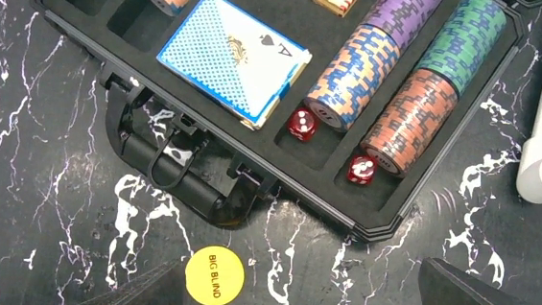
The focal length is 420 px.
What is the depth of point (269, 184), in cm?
29.7
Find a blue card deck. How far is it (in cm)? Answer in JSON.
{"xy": [235, 59], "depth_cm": 29.5}
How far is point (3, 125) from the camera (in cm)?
35.5
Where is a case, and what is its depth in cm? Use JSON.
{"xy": [100, 10], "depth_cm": 33.3}
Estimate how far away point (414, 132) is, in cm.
28.4
